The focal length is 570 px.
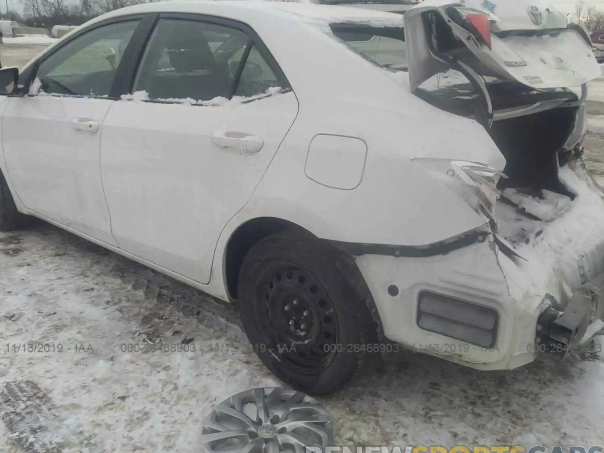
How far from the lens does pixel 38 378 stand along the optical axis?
107 inches

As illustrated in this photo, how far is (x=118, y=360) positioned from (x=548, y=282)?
201 cm

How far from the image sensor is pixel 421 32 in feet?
6.78

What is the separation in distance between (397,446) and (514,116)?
4.65ft

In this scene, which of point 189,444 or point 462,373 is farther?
point 462,373

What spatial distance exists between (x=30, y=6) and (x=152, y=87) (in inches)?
2243

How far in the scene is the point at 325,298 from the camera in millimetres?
2310

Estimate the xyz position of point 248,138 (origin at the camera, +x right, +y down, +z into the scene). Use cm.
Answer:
(-23, -38, 242)

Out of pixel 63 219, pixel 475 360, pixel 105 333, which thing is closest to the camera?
pixel 475 360

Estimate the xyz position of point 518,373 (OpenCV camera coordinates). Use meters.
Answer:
(1.06, 0.72, 2.78)

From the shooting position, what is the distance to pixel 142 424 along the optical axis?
242 cm

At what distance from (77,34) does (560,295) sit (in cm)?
310

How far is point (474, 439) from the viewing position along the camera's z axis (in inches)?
92.4

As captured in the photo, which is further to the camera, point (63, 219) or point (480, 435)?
point (63, 219)

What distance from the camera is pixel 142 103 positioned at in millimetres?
2955

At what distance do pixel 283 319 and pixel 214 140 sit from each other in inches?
33.7

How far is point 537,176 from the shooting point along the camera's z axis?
106 inches

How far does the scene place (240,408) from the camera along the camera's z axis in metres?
2.45

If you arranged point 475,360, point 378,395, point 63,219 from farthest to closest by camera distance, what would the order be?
point 63,219, point 378,395, point 475,360

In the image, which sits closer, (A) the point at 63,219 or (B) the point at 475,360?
(B) the point at 475,360

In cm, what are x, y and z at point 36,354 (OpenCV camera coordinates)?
(-132, 64, 290)

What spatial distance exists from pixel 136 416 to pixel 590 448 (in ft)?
6.13

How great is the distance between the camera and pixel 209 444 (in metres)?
2.27
